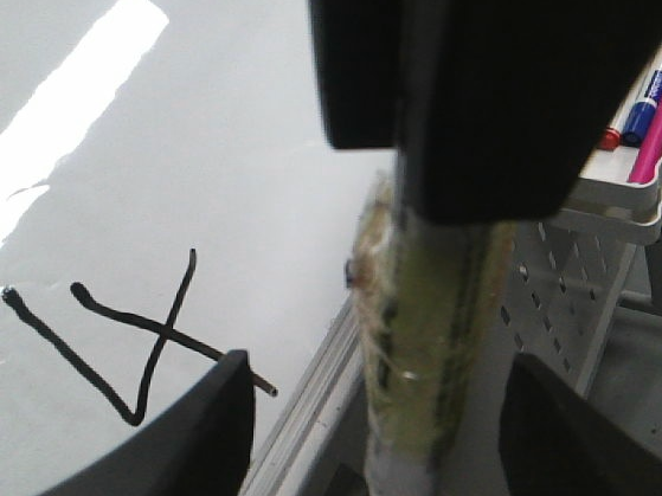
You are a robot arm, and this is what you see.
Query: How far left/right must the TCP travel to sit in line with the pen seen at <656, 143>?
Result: From here, 19.9 cm right.
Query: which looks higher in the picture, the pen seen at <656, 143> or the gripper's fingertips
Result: The pen seen at <656, 143> is higher in the picture.
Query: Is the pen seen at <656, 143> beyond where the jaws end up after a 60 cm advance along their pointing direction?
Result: no
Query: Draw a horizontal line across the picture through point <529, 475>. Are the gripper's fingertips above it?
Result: Yes.
